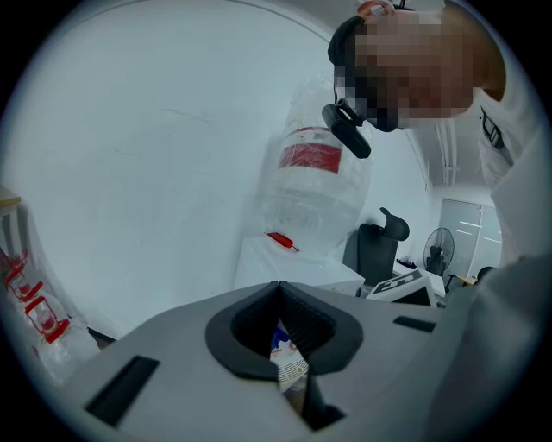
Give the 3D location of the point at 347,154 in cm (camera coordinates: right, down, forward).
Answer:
(14.6, -13.3, 23.4)

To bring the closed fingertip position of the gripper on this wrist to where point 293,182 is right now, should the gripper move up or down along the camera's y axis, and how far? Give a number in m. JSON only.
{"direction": "up", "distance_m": 0.129}

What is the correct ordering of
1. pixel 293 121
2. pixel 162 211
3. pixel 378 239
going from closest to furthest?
pixel 293 121
pixel 162 211
pixel 378 239

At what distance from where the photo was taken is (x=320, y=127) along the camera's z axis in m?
0.233

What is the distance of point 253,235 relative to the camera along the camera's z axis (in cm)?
43.3

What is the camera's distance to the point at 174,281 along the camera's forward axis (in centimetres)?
35.2

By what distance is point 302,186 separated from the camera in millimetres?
252

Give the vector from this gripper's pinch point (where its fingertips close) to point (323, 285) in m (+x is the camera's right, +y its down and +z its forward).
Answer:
(0.078, 0.070, 0.110)

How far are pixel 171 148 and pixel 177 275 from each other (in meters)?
0.406

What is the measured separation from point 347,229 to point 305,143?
211 mm

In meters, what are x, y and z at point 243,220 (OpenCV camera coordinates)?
(-0.107, 0.004, 0.414)

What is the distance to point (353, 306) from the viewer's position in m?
0.063

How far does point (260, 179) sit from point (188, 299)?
49.9cm

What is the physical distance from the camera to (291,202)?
0.261 m

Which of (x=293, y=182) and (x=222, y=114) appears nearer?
(x=293, y=182)

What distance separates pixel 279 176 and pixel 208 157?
0.235 m

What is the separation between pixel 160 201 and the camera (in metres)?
0.309

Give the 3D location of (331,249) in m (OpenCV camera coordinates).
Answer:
(0.137, 0.077, 0.307)

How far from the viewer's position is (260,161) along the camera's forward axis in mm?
402

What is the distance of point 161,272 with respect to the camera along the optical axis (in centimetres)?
33.3

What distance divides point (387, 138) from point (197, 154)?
47.56 inches

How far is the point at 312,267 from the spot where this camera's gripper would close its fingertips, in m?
0.211

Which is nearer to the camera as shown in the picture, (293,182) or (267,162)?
(293,182)

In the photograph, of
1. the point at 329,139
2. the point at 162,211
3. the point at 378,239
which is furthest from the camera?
the point at 378,239

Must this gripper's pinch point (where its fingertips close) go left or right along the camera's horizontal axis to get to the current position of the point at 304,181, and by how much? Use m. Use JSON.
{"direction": "right", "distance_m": 0.046}

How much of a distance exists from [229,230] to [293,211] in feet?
0.779

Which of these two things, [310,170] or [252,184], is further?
[252,184]
